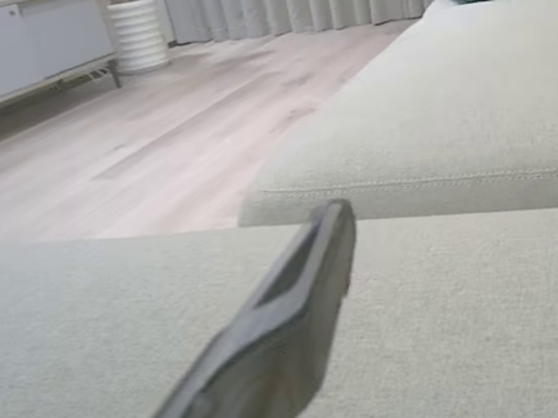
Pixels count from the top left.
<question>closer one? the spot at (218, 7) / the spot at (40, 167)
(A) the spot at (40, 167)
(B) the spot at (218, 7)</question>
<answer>(A) the spot at (40, 167)</answer>
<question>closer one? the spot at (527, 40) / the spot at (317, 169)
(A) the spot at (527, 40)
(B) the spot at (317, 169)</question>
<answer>(B) the spot at (317, 169)</answer>
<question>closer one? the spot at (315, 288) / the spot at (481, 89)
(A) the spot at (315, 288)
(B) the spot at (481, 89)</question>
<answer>(A) the spot at (315, 288)</answer>
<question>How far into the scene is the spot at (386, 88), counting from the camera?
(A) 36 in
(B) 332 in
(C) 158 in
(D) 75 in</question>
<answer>(A) 36 in</answer>
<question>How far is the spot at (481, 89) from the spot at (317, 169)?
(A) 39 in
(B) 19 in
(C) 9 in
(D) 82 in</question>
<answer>(C) 9 in</answer>
